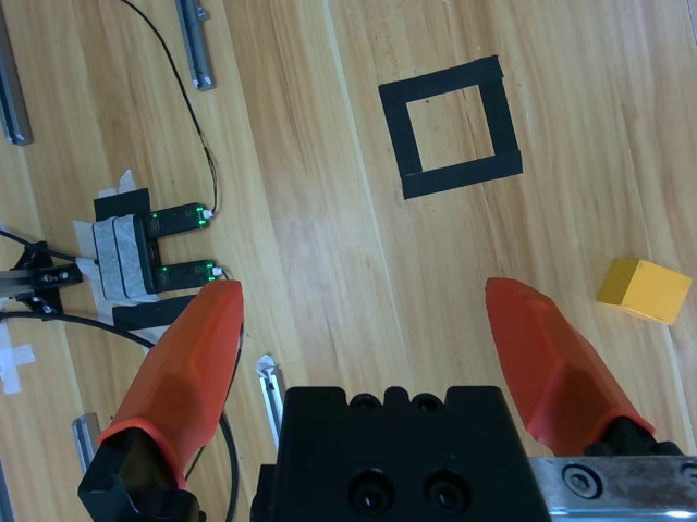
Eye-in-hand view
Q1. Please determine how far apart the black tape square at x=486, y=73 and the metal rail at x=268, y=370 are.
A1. about 31.8 cm

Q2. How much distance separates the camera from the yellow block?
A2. about 31.5 cm

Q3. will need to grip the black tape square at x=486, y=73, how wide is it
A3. about 10.1 cm

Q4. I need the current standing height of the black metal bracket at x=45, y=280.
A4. about 1.8 cm

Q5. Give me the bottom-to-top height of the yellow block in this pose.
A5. about 4.0 cm

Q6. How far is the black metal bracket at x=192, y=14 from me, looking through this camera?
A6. about 36.9 cm

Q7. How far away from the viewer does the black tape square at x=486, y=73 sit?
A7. about 35.9 cm

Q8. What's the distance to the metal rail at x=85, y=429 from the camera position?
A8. about 40.3 cm

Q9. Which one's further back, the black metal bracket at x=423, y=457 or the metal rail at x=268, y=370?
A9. the metal rail

